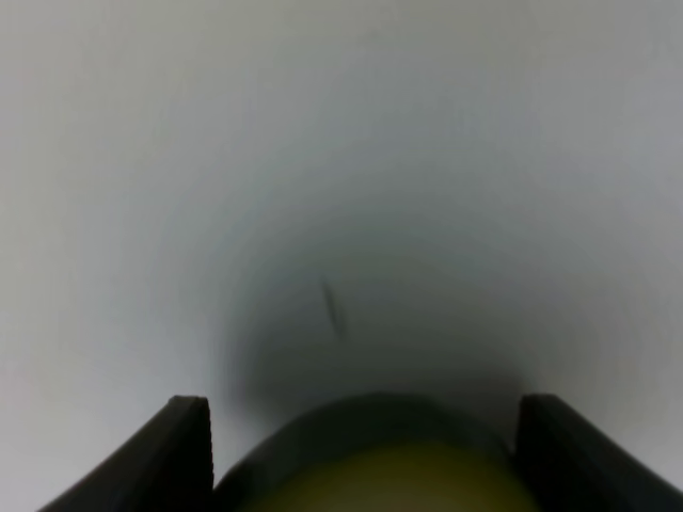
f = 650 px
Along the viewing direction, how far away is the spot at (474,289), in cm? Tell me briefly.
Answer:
From where the picture was taken, the spot at (474,289) is about 12.1cm away.
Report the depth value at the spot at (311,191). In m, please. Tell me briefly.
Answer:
The spot at (311,191) has a depth from the camera of 0.118m.
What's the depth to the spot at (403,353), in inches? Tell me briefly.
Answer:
The camera sees the spot at (403,353) at a depth of 5.0in.
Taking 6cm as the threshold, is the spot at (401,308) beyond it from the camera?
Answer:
yes
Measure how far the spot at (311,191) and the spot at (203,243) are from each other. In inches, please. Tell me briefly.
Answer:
The 3D distance between the spot at (311,191) and the spot at (203,243) comes to 0.9in.
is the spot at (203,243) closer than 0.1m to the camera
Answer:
no
